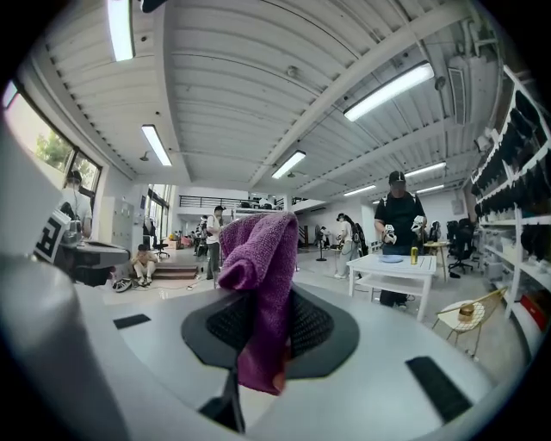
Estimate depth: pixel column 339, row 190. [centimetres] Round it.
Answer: approx. 523 cm
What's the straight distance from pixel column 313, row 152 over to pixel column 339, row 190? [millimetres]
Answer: approx. 3102 mm
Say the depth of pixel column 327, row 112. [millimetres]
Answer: approx. 1635 mm
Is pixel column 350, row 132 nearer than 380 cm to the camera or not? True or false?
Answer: true
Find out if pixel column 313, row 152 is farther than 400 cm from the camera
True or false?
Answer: false
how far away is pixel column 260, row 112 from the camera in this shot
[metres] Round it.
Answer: approx. 1.68 m
